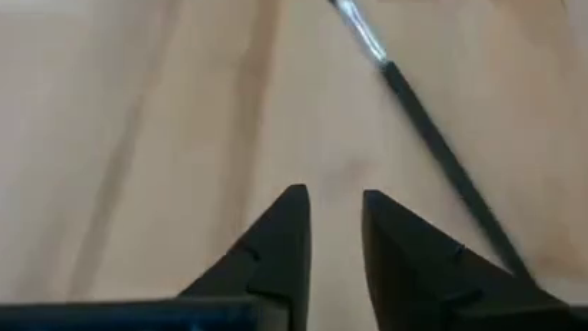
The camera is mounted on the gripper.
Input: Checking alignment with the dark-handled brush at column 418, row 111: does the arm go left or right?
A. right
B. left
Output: A
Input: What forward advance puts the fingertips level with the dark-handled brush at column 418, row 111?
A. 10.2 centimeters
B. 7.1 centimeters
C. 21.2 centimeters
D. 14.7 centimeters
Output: B
